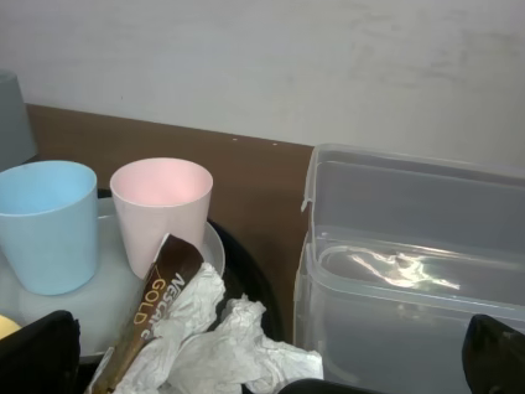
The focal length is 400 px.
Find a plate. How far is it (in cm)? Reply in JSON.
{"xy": [100, 304], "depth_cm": 30.7}
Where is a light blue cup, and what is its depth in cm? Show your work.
Location: (37, 198)
Edges: (35, 163), (39, 293)
Size in the image = √((39 − 35)² + (293 − 163)²) = 130 px
True size ≈ 9.9 cm
Distance = focal length × true size / size in the image = 400 × 9.9 / 130 = 30.5 cm
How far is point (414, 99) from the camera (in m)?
0.572
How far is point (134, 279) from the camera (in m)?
0.333
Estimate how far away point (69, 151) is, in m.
0.536
